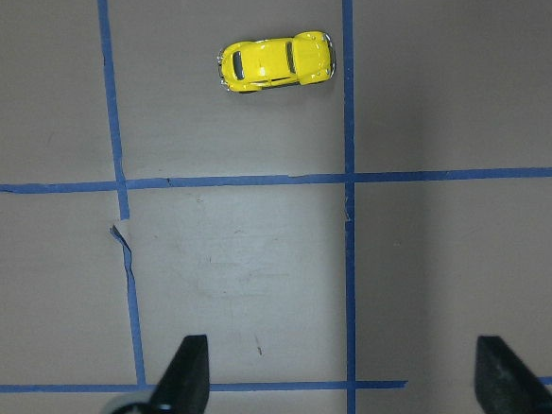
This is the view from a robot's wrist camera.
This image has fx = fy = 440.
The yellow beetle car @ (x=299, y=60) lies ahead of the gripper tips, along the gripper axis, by 26.8 centimeters.
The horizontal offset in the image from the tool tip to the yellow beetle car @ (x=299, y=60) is 1.8 centimeters left.
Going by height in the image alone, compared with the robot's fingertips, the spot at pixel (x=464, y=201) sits higher.
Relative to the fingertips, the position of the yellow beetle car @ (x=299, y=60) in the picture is higher.
